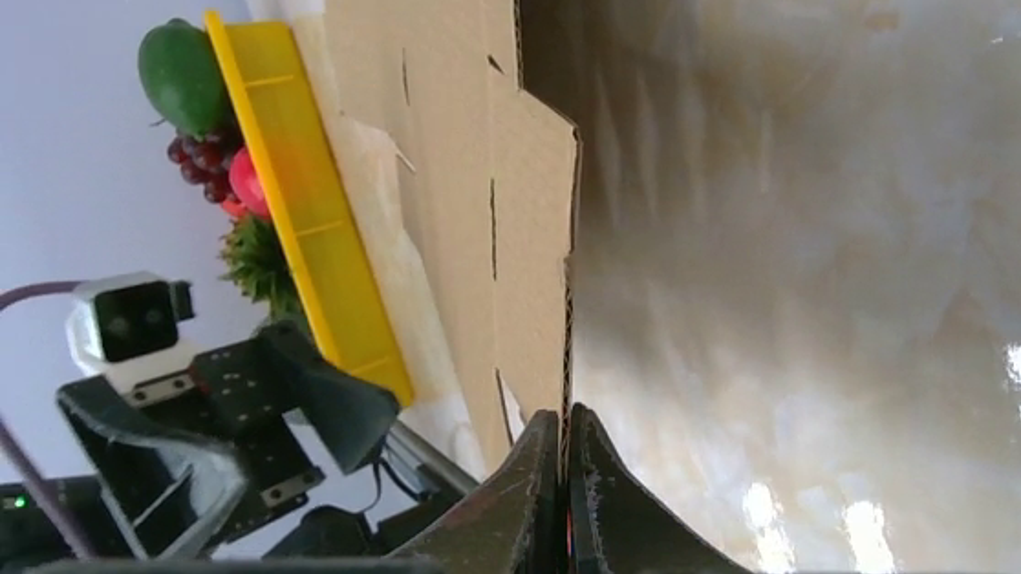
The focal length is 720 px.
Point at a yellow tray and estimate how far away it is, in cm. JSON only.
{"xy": [258, 53], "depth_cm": 57.0}
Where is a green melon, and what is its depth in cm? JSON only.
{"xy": [180, 75], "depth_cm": 55.0}
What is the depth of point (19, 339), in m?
0.72
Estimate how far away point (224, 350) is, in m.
0.40
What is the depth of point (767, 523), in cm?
21.7
